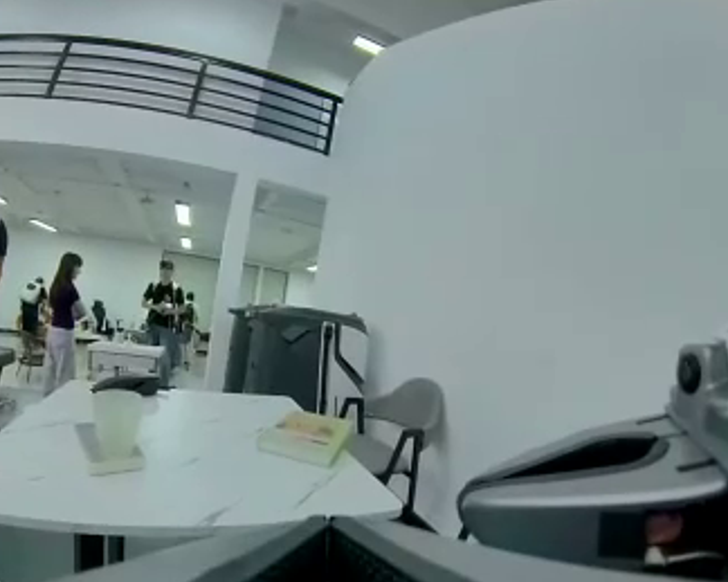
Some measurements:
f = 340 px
Input: For the railed balcony seen at (97, 77) and the surface at (556, 353), which is farther from the camera?
Output: The railed balcony seen at (97, 77)
Input: Tell me how far into the scene the surface at (149, 522) sits, measured from the camera.
Output: 1.0 ft
Input: How far off is the surface at (335, 439) from whoever took this picture?
Output: 2.2 ft
